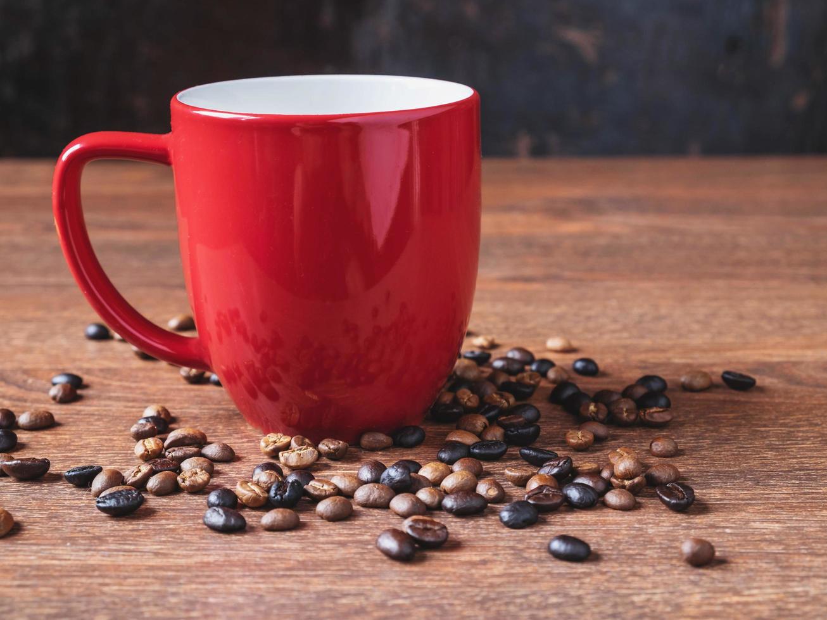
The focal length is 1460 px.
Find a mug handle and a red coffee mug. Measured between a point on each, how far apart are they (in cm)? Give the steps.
Mug handle: at (87, 256), depth ≈ 43.3 cm
Red coffee mug: at (309, 242), depth ≈ 39.8 cm
Gap across the image ≈ 6.9 cm
Depth gap = 43.3 - 39.8 = 3.5 cm
Total distance = √(gap across the image² + depth gap²) = √(6.9² + 3.5²) = 7.7 cm
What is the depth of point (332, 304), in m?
0.406
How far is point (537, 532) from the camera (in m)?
0.383
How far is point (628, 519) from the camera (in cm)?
39.0
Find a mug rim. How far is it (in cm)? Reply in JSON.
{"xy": [344, 80], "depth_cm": 45.8}
